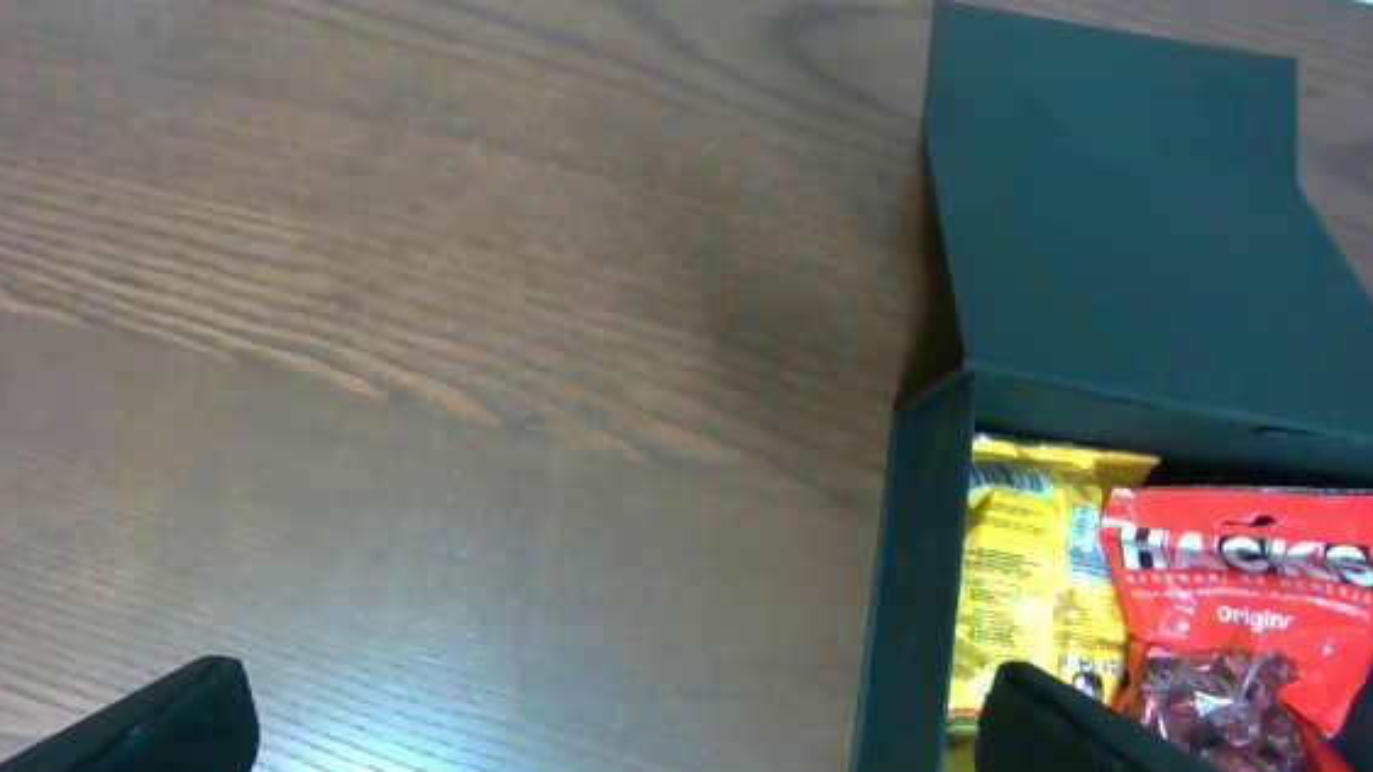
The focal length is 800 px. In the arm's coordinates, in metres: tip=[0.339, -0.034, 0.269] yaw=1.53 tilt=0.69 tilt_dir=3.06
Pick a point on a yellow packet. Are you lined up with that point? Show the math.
Yellow packet: at (1034, 602)
Going straight down, the gripper lands at: (586, 633)
Offset right in the image ≈ 0.188 m
Offset up in the image ≈ 0.015 m
Image right, in the arm's axes = (cos(yaw), sin(yaw)) = (cos(1.53), sin(1.53)) = (0.041, 0.999)
Image up, in the arm's axes = (-sin(yaw), cos(yaw)) = (-0.999, 0.041)
Move = offset right × image right + offset up × image up = 0.188 × (0.041, 0.999) + 0.015 × (-0.999, 0.041) = (-0.007, 0.188) m
Goal = tip + move = (0.339, -0.034) + (-0.007, 0.188) = (0.332, 0.154) m
Length of the move = √((-0.007)² + 0.188²) = 0.188 m
Lined up (within 0.02 m)? 0.188 ≥ 0.02, so no
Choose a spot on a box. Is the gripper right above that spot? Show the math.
Box: at (1171, 331)
Going straight down, the gripper lands at: (586, 633)
Offset right in the image ≈ 0.245 m
Offset up in the image ≈ 0.127 m
Image right, in the arm's axes = (cos(yaw), sin(yaw)) = (cos(1.53), sin(1.53)) = (0.041, 0.999)
Image up, in the arm's axes = (-sin(yaw), cos(yaw)) = (-0.999, 0.041)
Move = offset right × image right + offset up × image up = 0.245 × (0.041, 0.999) + 0.127 × (-0.999, 0.041) = (-0.117, 0.250) m
Goal = tip + move = (0.339, -0.034) + (-0.117, 0.250) = (0.222, 0.216) m
Length of the move = √((-0.117)² + 0.250²) = 0.276 m
Lined up (within 0.02 m)? 0.276 ≥ 0.02, so no
